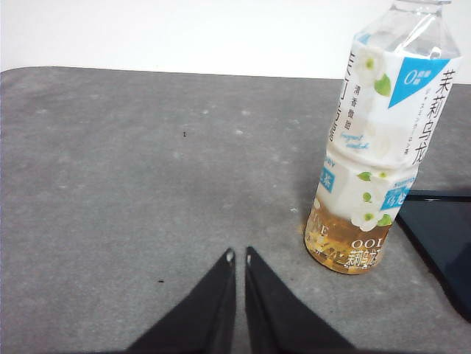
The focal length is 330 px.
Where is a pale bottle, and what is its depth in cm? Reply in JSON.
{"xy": [381, 140], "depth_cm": 19.2}
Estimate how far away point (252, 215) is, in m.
0.325
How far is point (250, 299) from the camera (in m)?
0.098
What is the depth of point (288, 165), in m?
0.410
